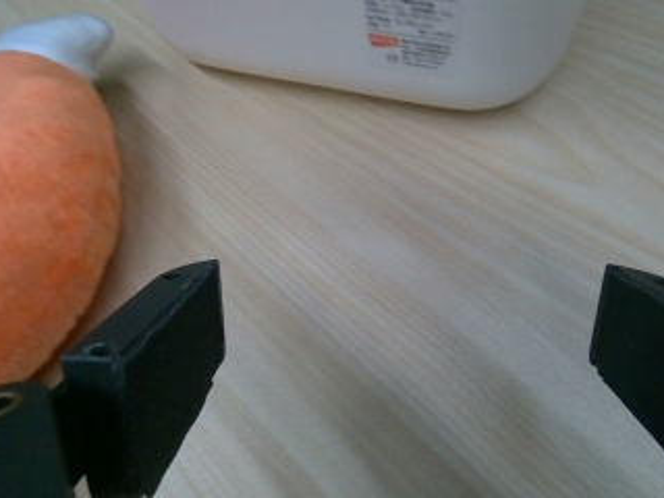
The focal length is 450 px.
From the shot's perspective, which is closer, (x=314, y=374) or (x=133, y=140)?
(x=314, y=374)

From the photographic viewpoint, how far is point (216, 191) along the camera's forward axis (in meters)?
0.170

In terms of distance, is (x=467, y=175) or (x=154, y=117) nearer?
(x=467, y=175)

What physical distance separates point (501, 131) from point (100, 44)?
16.2 centimetres

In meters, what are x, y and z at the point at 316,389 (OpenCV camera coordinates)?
(-0.004, 0.041, 0.132)

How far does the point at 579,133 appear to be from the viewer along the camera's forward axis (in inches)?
6.21

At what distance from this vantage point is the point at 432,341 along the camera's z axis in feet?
0.436

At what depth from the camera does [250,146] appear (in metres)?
0.178

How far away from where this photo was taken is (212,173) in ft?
0.572

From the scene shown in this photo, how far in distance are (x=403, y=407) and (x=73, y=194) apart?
113mm

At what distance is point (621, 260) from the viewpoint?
0.442 feet

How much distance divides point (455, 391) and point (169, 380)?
83 millimetres

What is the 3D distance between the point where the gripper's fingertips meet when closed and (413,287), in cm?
3.2

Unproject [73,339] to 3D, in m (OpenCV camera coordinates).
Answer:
(-0.083, 0.029, 0.150)

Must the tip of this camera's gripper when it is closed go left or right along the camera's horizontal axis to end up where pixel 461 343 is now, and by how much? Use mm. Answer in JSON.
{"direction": "right", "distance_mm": 22}

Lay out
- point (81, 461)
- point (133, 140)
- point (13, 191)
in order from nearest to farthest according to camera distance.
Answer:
point (81, 461), point (13, 191), point (133, 140)

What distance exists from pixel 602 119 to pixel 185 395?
0.165 m

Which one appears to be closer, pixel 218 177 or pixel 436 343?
pixel 436 343

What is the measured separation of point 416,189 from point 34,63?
0.452 feet

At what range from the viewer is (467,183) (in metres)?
0.155

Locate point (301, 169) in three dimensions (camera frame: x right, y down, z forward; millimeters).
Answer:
(-11, -30, 169)

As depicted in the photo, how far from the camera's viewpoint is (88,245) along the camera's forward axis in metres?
0.136

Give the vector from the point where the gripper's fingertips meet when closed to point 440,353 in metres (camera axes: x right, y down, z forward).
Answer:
(0.016, 0.024, 0.019)

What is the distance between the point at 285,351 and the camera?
13.9 centimetres

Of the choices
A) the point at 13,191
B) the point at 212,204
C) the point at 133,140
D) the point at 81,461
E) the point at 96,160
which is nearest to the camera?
the point at 81,461

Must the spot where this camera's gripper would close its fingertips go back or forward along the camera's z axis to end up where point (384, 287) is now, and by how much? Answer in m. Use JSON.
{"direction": "forward", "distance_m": 0.031}

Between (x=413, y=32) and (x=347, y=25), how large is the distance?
0.022 m
